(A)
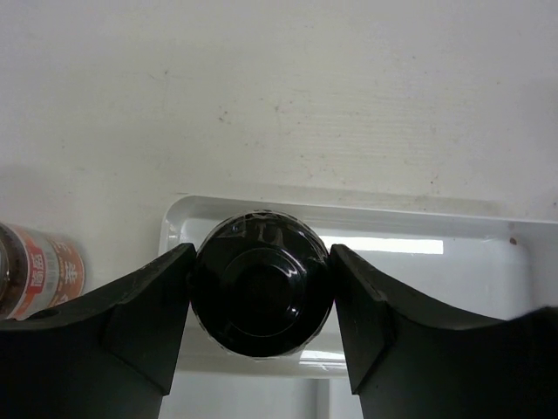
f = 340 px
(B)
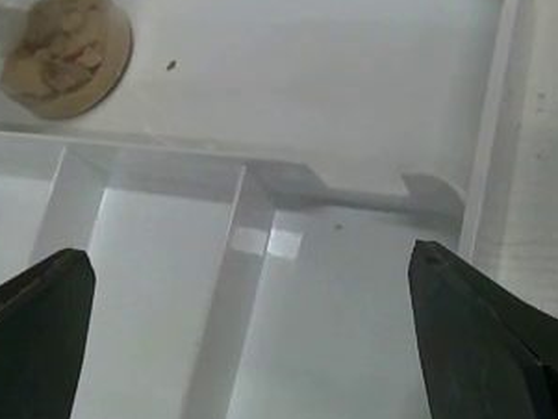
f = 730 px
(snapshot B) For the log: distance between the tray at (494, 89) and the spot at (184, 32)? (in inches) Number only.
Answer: 6.2
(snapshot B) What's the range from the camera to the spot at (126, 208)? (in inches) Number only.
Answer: 12.0
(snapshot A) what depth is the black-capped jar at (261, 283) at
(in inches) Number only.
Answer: 4.7
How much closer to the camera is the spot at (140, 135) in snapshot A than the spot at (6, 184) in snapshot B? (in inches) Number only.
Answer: 3.0
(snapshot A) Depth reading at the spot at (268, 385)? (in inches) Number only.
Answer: 8.8
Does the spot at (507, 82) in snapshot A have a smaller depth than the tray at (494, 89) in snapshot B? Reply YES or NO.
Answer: NO.
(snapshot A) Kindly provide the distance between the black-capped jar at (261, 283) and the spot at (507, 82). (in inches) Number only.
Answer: 11.8
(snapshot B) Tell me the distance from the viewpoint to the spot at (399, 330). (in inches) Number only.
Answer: 9.7
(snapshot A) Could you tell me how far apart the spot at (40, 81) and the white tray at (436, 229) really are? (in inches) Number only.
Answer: 12.6
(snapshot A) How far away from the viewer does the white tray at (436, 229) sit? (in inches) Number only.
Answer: 9.7
